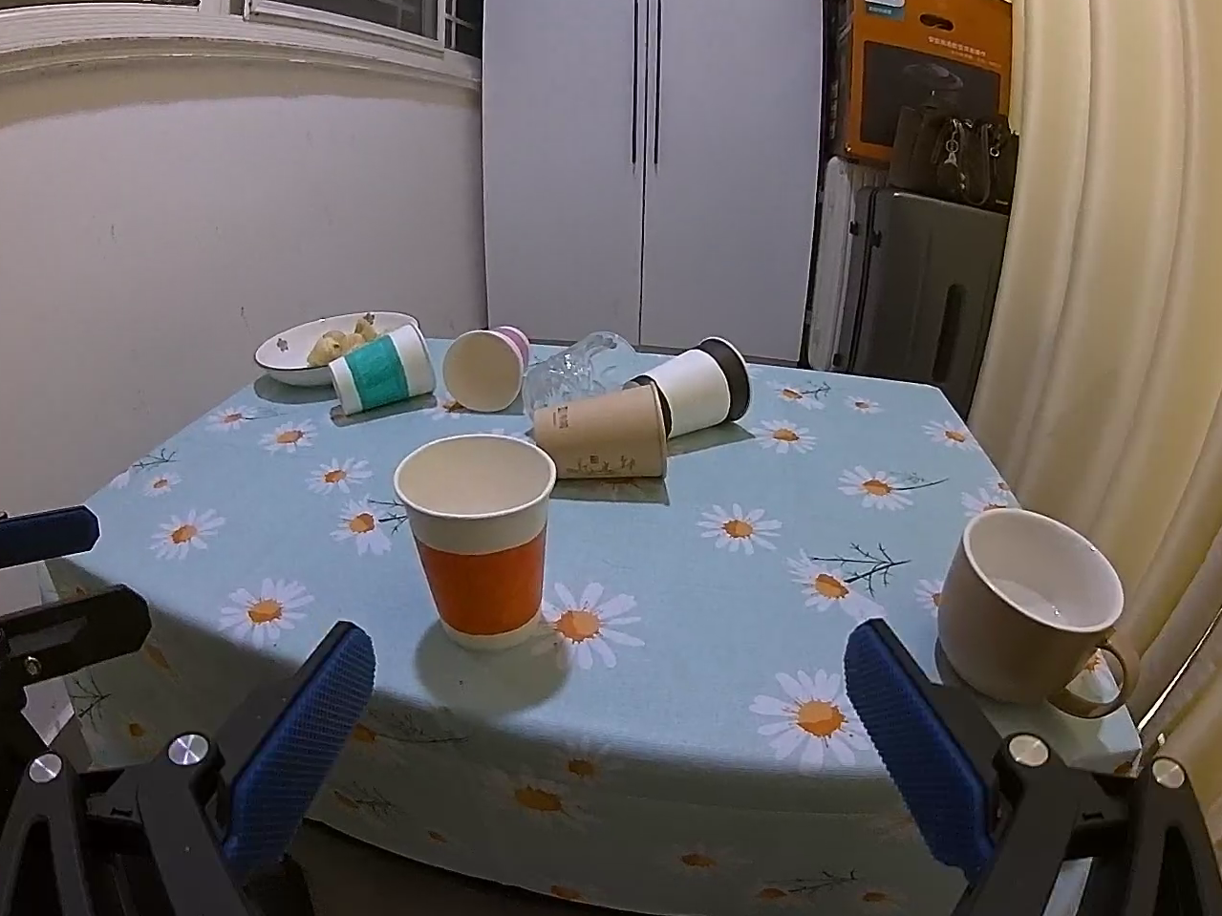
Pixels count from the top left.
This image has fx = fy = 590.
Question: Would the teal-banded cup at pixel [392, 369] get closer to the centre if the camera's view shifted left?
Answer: yes

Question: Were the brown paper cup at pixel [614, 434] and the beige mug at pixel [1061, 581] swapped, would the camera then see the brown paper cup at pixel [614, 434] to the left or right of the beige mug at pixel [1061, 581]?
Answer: right

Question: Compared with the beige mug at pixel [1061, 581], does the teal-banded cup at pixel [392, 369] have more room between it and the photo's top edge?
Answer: no

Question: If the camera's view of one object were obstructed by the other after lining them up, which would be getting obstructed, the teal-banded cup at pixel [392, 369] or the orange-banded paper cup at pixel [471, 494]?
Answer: the teal-banded cup

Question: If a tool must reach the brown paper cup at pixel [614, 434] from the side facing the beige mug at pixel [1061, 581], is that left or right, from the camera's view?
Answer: right

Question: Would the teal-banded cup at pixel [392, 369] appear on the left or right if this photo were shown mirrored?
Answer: right

